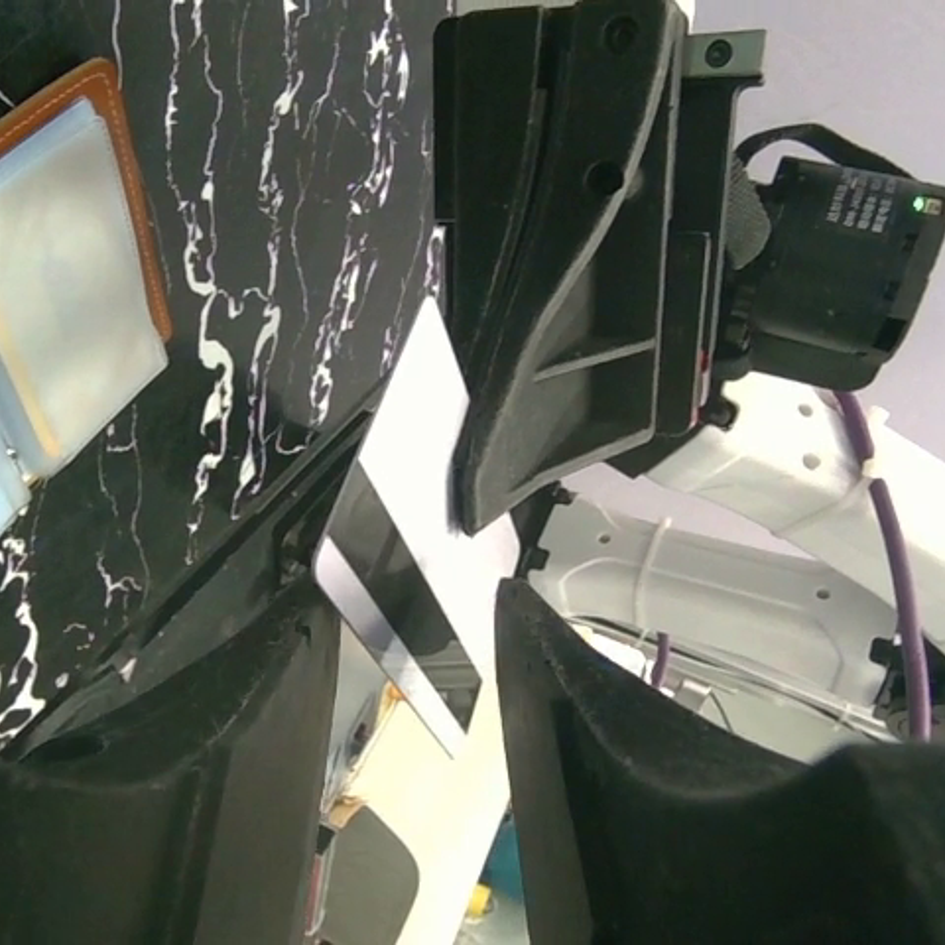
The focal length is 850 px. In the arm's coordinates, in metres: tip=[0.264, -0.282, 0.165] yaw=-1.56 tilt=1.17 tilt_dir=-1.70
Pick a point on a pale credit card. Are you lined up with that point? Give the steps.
Pale credit card: at (414, 512)
Spot straight below the gripper: (407, 580)
Gap right in the picture: about 0.008 m
Gap up in the picture: about 0.008 m
Picture right, in the arm's axes = (cos(yaw), sin(yaw)) = (cos(-1.56), sin(-1.56)) = (0.011, -1.000)
Picture up, in the arm's axes = (-sin(yaw), cos(yaw)) = (1.000, 0.011)
Move = gap right * picture right + gap up * picture up = 0.008 * (0.011, -1.000) + 0.008 * (1.000, 0.011) = (0.008, -0.008) m
New position = tip + move = (0.264, -0.282) + (0.008, -0.008) = (0.272, -0.290) m
Distance to move = sqrt(0.008^2 + (-0.008)^2) = 0.011 m
Lined up (within 0.02 m)? 0.011 < 0.02, so yes
